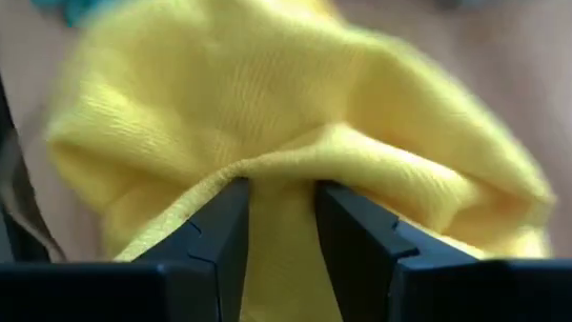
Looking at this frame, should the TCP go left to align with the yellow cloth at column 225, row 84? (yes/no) Yes
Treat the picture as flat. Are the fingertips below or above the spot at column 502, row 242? Above
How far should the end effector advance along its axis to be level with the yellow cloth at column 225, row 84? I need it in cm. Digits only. 1.5
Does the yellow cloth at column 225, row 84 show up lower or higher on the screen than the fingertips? Higher
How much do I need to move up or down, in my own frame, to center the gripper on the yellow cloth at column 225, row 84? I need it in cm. up 3.1
